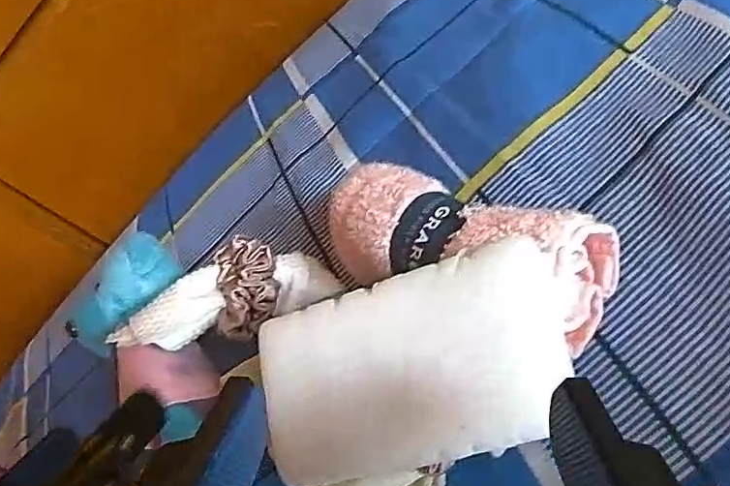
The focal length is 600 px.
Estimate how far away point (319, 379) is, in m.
0.180
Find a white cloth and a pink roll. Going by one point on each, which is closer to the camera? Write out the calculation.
White cloth: at (443, 362), depth ~ 16.5 cm
Pink roll: at (395, 218), depth ~ 22.4 cm
Compare the depths: 16.5 < 22.4
Answer: white cloth
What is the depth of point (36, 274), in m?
0.481
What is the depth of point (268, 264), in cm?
26.3
